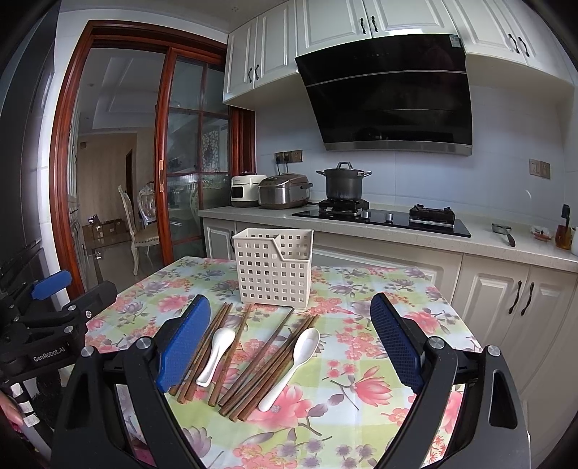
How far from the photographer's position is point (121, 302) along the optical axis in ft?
1.356

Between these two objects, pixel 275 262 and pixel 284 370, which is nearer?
pixel 284 370

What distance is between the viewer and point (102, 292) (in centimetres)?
12.1

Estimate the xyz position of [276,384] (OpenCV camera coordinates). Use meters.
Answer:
(-0.018, 0.192, 0.249)

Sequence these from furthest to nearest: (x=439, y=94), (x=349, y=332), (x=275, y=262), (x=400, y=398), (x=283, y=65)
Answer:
1. (x=283, y=65)
2. (x=439, y=94)
3. (x=275, y=262)
4. (x=349, y=332)
5. (x=400, y=398)

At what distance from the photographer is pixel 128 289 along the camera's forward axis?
479 mm

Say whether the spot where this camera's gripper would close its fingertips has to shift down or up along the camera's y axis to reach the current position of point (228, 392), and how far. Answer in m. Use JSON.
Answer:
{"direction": "down", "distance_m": 0.157}

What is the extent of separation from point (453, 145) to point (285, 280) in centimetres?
110.8

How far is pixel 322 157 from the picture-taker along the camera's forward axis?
145.8 cm

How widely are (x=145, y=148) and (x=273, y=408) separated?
5.422 metres

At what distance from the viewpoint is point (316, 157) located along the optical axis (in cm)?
148.7

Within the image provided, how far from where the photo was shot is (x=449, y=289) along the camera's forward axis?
0.633 metres

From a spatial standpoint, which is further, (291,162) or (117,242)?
(117,242)

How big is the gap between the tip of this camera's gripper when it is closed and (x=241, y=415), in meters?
0.186

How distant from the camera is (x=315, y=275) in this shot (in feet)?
1.998

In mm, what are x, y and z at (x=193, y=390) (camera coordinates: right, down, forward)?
(-126, 198, 221)

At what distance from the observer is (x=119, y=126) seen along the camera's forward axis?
328.0cm

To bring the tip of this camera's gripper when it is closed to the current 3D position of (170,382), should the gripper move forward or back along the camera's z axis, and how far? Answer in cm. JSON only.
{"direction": "back", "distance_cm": 6.5}

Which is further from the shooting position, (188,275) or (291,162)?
(291,162)

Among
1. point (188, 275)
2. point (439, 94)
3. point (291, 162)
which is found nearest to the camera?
point (188, 275)

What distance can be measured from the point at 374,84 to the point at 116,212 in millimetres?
6116

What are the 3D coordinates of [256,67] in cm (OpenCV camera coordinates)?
(-22.9, -117.1, 118.5)

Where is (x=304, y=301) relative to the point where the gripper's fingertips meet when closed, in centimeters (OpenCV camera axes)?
(2.7, 8.7, 30.0)

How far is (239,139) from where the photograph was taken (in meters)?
1.771

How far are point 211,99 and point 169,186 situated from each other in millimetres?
810

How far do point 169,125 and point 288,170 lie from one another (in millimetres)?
981

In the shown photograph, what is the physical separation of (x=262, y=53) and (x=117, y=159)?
5.194 meters
